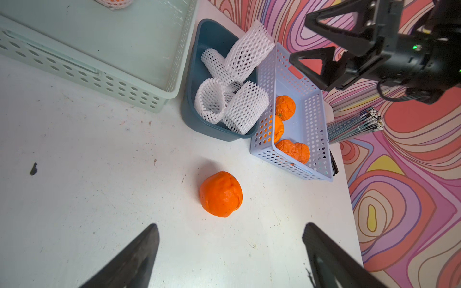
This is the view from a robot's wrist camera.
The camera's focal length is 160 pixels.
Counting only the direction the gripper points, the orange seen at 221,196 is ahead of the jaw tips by 13.0 centimetres.
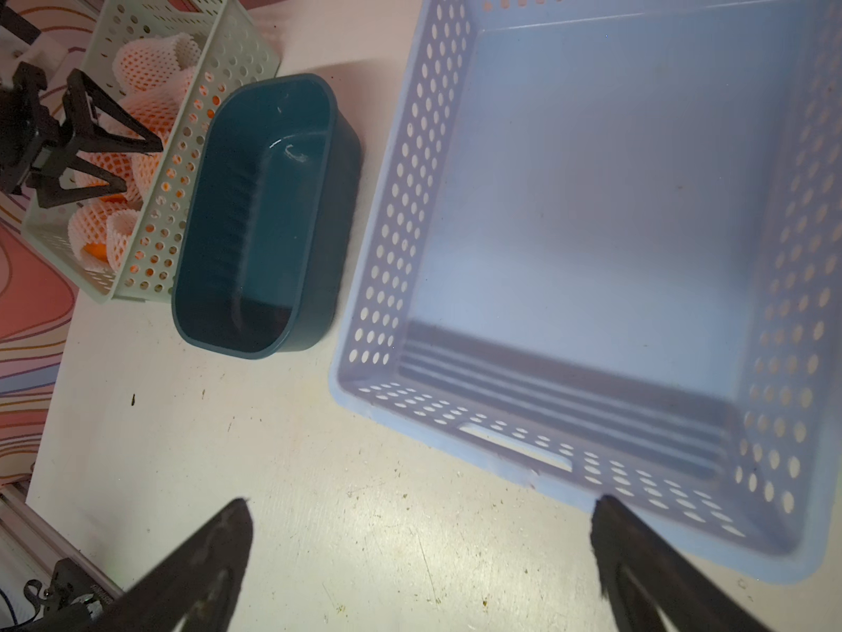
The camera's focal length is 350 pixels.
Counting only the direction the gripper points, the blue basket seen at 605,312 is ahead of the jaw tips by 16.9 centimetres.
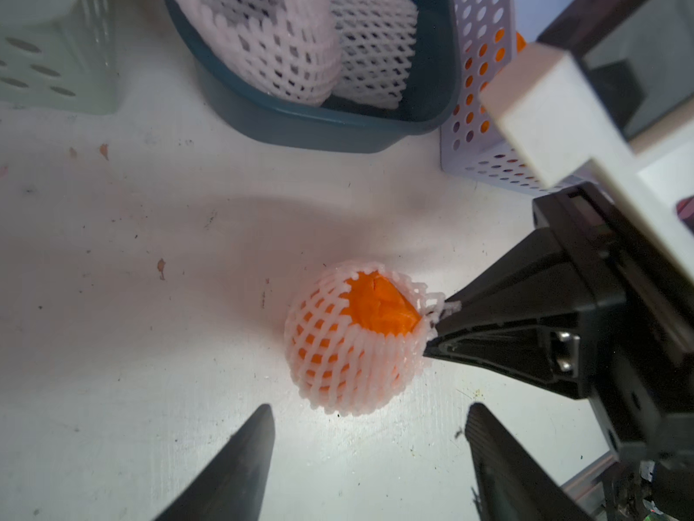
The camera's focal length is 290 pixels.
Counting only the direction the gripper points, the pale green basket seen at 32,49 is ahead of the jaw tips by 6.2 centimetres.
